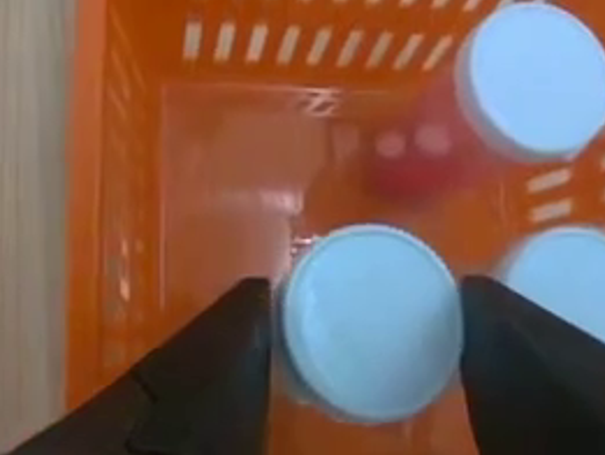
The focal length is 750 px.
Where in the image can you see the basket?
(135, 196)

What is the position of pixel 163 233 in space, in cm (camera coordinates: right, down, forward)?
(-3.1, 0.1, 16.7)

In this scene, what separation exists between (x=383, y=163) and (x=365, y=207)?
11mm

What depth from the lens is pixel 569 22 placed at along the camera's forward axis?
0.124 m

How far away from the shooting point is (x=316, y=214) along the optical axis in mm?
175

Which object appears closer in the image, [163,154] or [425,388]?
[425,388]

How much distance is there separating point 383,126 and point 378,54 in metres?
0.019

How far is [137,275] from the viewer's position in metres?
0.153

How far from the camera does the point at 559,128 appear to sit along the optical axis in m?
0.120

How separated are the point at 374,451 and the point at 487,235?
0.185ft

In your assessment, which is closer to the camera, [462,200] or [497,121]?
[497,121]

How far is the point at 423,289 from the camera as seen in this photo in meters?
0.108

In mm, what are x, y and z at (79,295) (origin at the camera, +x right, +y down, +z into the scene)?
(-33, 10, 112)

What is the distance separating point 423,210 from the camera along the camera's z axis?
17.9cm

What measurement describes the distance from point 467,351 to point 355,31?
0.082m

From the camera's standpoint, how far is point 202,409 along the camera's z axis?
0.068 metres

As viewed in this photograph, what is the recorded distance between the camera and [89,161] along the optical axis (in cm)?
11.2

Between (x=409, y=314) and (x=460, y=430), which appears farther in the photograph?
(x=460, y=430)
